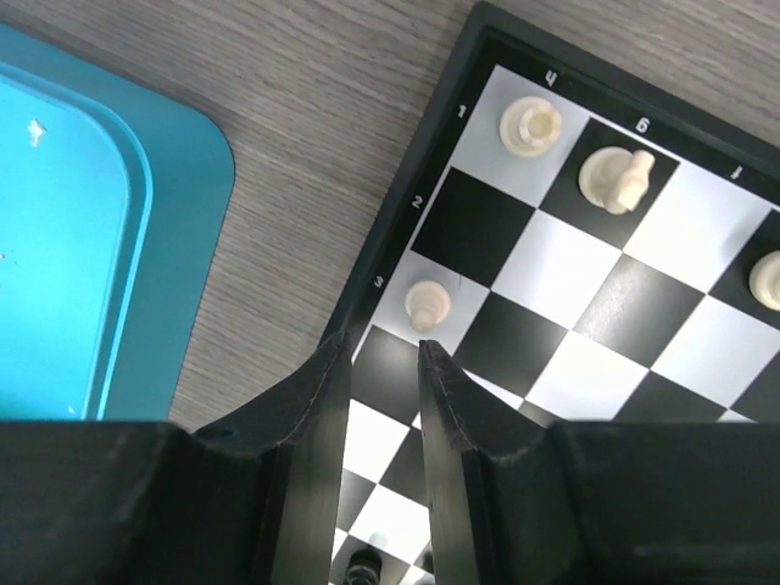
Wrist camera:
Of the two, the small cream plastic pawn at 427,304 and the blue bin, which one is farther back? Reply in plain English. The small cream plastic pawn is the farther one.
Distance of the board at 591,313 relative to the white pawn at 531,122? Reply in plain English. Best guess: 7.2 centimeters.
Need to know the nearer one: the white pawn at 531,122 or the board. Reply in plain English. It looks like the white pawn is nearer.
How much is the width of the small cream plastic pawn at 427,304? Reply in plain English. 1.6 centimeters or so.
